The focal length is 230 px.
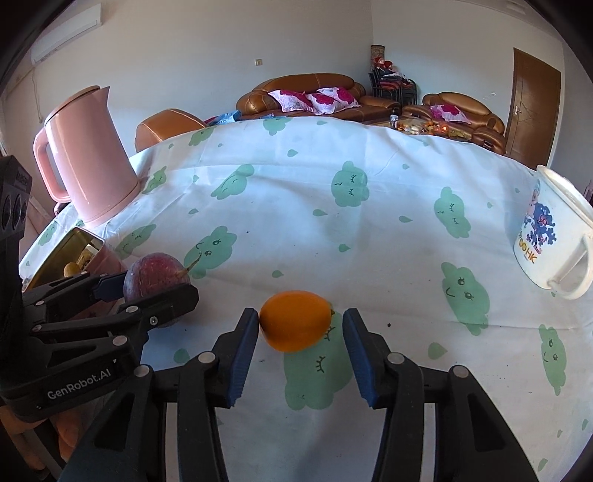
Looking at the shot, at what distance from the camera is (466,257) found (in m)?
0.164

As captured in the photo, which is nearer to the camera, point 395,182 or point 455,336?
point 455,336

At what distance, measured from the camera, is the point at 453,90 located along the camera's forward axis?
89.17 inches

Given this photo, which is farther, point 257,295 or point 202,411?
point 257,295

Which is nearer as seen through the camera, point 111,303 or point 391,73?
point 111,303

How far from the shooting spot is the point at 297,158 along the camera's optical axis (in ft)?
0.882

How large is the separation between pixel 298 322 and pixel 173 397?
0.233ft

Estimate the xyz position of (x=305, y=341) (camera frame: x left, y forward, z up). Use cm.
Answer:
(-0.3, 11.4, -4.5)

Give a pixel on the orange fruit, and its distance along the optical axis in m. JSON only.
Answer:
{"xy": [295, 321], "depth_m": 0.113}

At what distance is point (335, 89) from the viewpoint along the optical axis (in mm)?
2282

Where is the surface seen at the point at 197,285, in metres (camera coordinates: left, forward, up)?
(0.081, 0.168, -0.024)

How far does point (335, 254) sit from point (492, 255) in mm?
160

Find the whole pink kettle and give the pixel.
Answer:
[91,156]

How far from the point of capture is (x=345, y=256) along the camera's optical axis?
0.573 feet

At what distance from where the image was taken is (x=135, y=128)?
1.554 meters

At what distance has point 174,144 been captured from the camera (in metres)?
0.324

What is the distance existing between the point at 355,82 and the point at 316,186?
368.1 cm

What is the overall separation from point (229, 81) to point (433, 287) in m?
2.797

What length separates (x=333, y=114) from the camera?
2073mm
